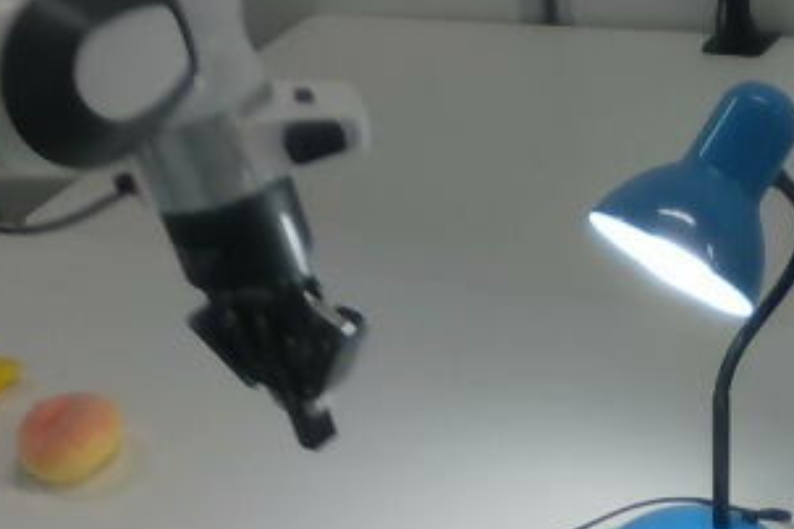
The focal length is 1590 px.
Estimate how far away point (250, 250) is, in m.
0.859
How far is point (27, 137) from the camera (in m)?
0.720
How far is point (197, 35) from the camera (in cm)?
79.7
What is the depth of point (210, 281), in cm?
87.0
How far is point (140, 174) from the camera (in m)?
0.837
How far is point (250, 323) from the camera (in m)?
0.917
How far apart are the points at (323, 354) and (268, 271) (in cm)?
5.8
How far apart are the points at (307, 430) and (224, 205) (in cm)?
16.0
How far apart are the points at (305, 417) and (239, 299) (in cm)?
8.3
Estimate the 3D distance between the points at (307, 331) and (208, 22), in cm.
18.6
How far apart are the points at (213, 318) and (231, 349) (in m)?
0.022
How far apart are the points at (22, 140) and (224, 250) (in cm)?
15.5
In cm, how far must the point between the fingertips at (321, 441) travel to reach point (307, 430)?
2.1
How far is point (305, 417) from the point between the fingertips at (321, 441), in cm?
2.8
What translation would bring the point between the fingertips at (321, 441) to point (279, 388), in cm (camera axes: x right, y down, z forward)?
-2.0, -3.2, -3.0
